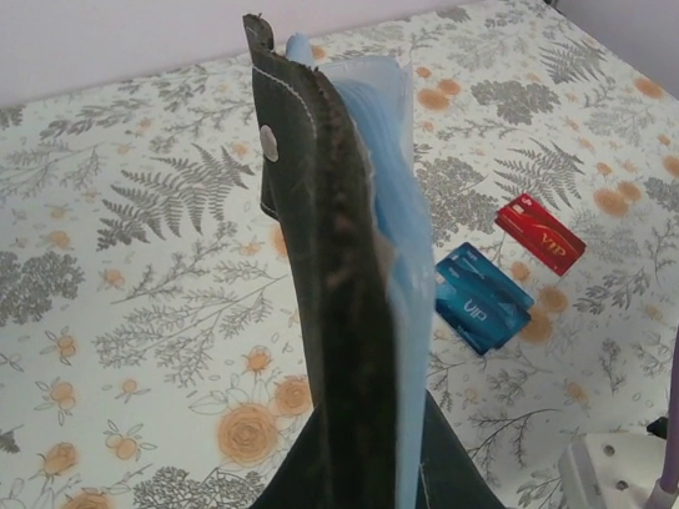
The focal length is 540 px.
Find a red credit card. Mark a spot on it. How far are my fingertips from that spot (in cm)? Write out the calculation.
Where the fingertips would meet: pixel (379, 417), depth ≈ 9.5 cm
Red credit card: pixel (527, 222), depth ≈ 55.9 cm
Ahead = object depth - fingertip depth = 55.9 - 9.5 = 46.4 cm
Right of the fingertips ≈ 16.2 cm
Down from the fingertips ≈ -3.3 cm
Distance = √(ahead² + right² + down²) = √(46.4² + 16.2² + (-3.3)²) = 49.3 cm
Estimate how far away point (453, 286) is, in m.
0.49
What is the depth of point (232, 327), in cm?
41.7
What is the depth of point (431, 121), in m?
0.63
